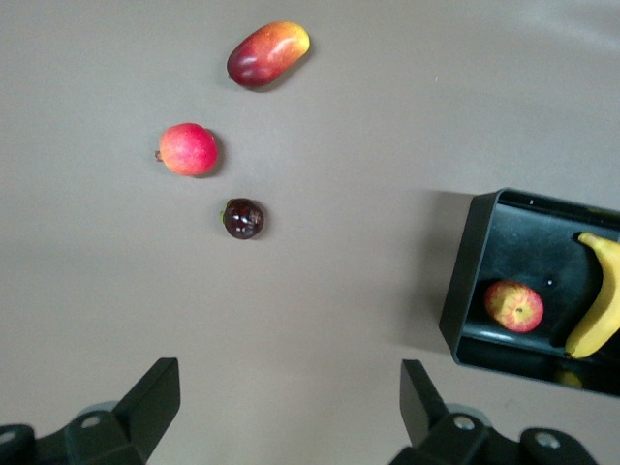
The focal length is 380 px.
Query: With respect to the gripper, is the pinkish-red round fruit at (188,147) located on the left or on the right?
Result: Left.
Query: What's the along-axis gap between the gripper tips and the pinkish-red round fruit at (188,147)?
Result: Around 36.5 cm.
